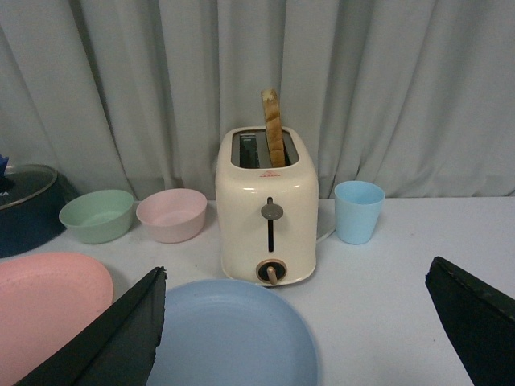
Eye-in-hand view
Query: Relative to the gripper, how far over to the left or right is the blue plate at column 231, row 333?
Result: 0.04m to the left
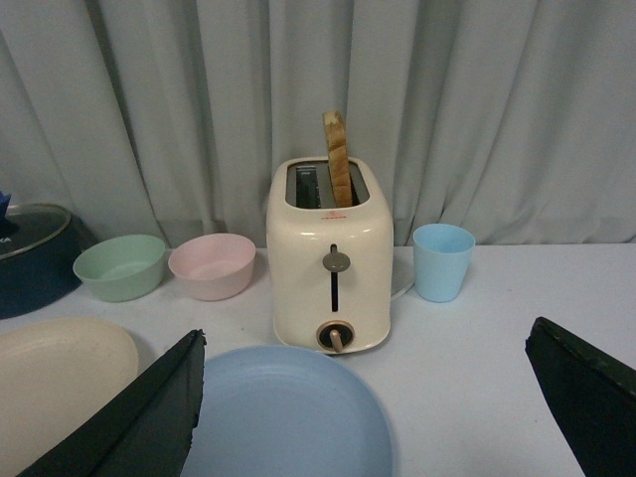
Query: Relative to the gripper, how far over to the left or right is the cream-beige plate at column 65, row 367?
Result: 0.28m to the left
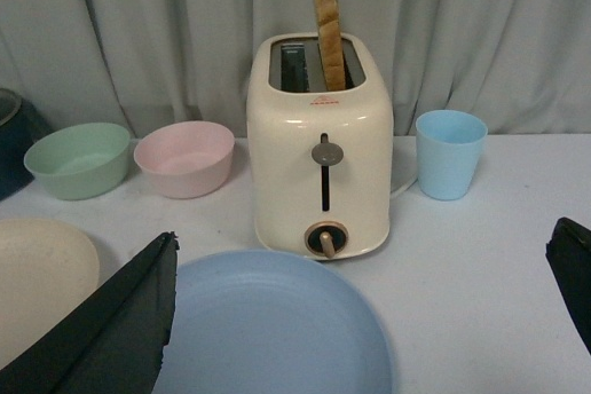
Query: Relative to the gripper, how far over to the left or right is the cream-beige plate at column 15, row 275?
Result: 0.28m to the left
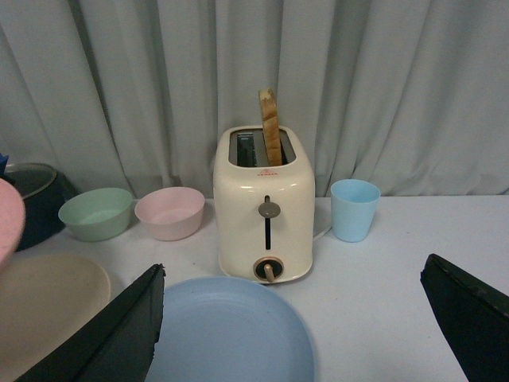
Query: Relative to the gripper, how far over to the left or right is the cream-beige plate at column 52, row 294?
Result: 0.28m to the left
